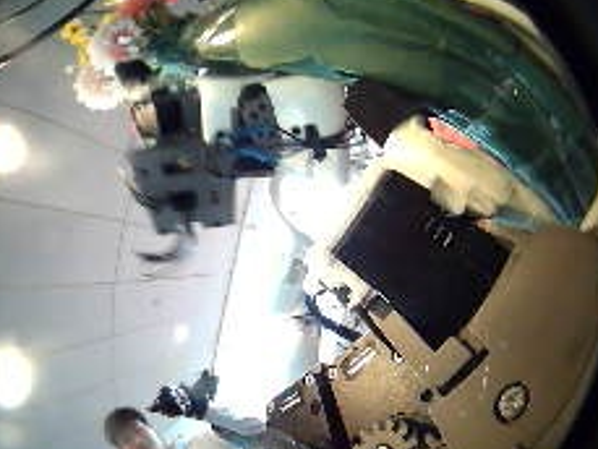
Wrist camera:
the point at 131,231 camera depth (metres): 1.41
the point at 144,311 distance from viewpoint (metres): 1.55
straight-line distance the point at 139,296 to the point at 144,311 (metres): 0.22
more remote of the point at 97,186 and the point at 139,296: point at 139,296
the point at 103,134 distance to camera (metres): 1.02
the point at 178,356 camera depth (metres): 2.09
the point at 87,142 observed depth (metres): 0.89
